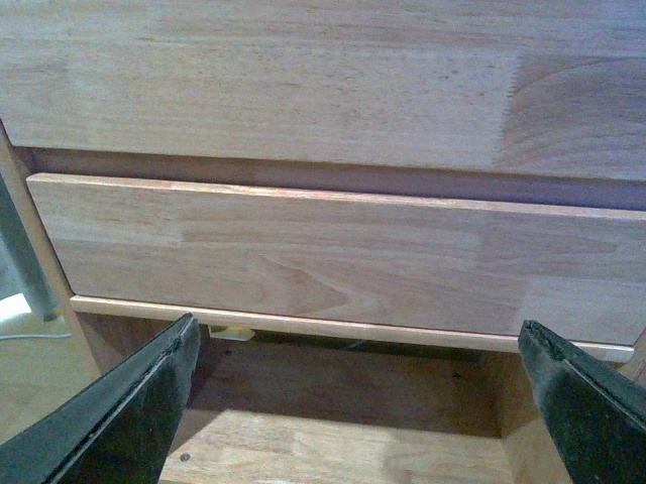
Query: Of the two, the surface at <248, 186> and the surface at <556, 429>, which one is farther back?
Result: surface at <248, 186>
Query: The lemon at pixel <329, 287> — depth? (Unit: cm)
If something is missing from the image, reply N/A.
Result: N/A
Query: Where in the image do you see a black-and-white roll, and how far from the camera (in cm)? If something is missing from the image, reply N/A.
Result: N/A
